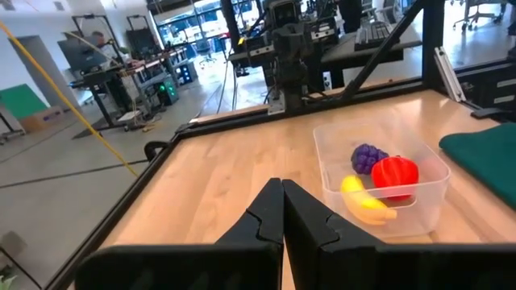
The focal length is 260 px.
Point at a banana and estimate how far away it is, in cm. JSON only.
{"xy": [368, 209], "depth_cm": 30.7}
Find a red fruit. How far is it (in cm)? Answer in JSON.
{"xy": [395, 171], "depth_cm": 34.3}
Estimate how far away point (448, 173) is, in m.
0.265
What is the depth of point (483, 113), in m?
0.497
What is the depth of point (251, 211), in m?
0.075
